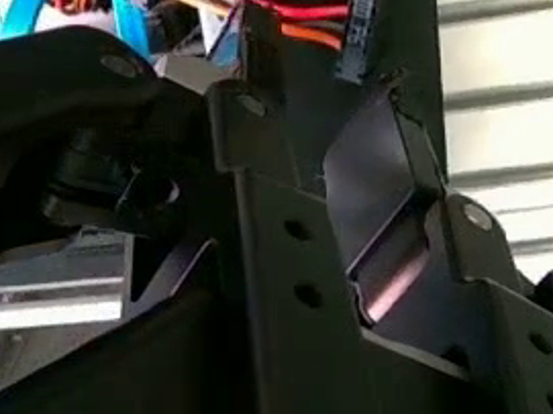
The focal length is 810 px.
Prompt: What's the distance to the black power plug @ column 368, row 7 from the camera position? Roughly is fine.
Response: 15 cm

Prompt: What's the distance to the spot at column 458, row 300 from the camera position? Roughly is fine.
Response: 11 cm

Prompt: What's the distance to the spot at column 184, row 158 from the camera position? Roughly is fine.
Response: 11 cm

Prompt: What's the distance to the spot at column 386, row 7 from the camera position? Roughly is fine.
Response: 16 cm

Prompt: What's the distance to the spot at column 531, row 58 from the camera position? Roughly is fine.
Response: 35 cm

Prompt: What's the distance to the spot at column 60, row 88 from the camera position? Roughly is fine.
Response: 10 cm

